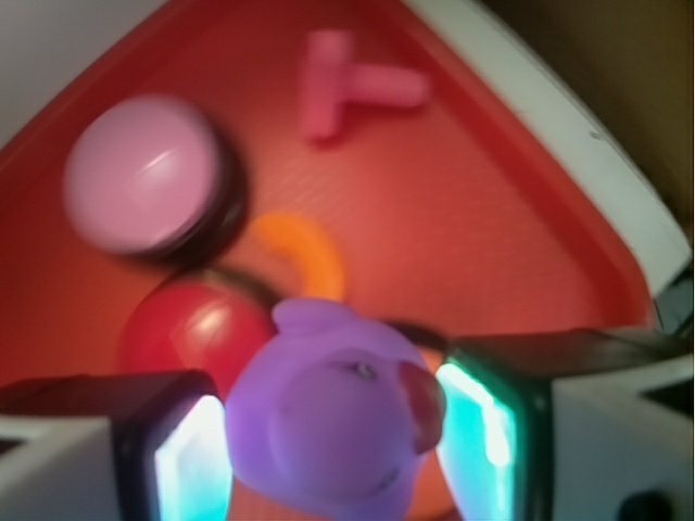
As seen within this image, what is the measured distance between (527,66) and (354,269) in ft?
0.481

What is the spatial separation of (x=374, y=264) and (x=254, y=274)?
0.204 feet

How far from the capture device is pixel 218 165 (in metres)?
0.167

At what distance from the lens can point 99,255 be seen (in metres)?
0.197

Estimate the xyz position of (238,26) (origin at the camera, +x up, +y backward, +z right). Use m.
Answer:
(0.139, -0.200, -0.053)

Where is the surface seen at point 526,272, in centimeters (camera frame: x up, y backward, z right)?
(-0.4, -17.7, 9.9)

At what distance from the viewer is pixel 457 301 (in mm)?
179

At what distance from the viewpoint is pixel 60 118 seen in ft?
0.662

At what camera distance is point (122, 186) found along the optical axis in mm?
167

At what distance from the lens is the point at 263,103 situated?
0.195 metres

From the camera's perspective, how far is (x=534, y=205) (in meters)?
0.179

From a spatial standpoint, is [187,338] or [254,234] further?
[254,234]

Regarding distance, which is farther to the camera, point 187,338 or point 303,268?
point 303,268

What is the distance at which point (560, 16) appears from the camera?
17.8 centimetres

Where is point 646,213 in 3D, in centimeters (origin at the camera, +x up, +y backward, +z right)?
(2.8, -17.7, 16.9)

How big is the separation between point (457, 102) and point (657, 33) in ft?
0.329

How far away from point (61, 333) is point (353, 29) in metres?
0.238

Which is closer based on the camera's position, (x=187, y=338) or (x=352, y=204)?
(x=187, y=338)

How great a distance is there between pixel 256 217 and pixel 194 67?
3.84 inches

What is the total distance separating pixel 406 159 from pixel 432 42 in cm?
6.3

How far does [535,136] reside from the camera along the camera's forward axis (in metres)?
0.174
